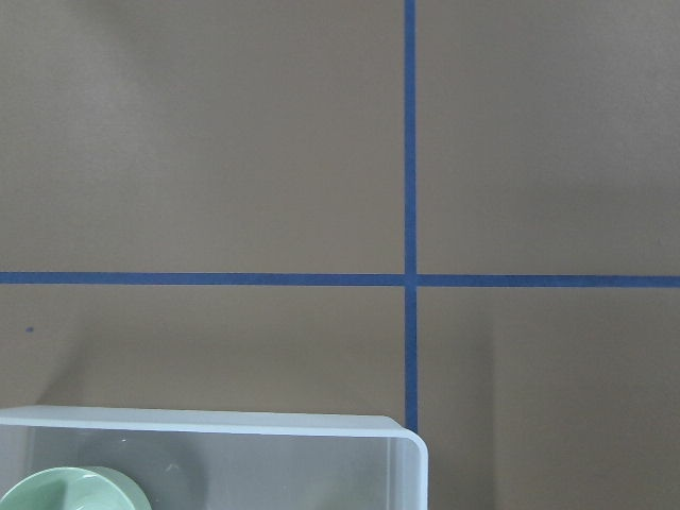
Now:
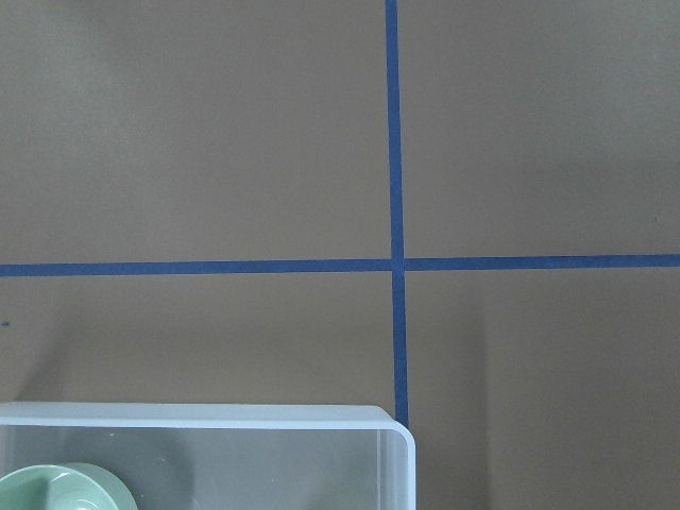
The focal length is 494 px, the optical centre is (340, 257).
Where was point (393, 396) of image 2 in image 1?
[403, 407]
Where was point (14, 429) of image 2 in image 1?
[34, 430]
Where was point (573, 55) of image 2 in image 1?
[581, 84]
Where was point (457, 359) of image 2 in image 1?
[466, 373]
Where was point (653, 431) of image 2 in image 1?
[654, 447]
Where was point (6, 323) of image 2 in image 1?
[30, 329]
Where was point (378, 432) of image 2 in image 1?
[388, 440]
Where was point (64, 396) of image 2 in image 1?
[83, 400]
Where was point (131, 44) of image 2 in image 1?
[157, 61]
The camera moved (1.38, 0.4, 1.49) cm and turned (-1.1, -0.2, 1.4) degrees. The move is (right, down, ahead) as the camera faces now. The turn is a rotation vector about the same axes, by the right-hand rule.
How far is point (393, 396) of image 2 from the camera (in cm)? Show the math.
In image 1: (403, 407)
Lens distortion: small
Corrected for the turn = (403, 407) rotated by (1.1, 0.2, -1.4) degrees = (408, 395)
Shift in x = 408 - 393 = 15 px
Pixels from centre = 408 - 340 = 68 px
Depth = (focal length · move right - pixels from centre · move ahead) / shift = (494 · 1.38 - 68 · 1.49) / 15 = (681.72 - 101.32) / 15 = 580.4 / 15 = 38.7 cm
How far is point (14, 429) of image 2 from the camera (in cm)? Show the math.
In image 1: (34, 430)
Lens distortion: small
Corrected for the turn = (34, 430) rotated by (1.1, 0.2, -1.4) degrees = (43, 426)
Shift in x = 43 - 14 = 29 px
Pixels from centre = 43 - 340 = -297 px
Depth = (focal length · move right - pixels from centre · move ahead) / shift = (494 · 1.38 - (-297) · 1.49) / 29 = (681.72 - (-442.53)) / 29 = 1124.25 / 29 = 38.8 cm
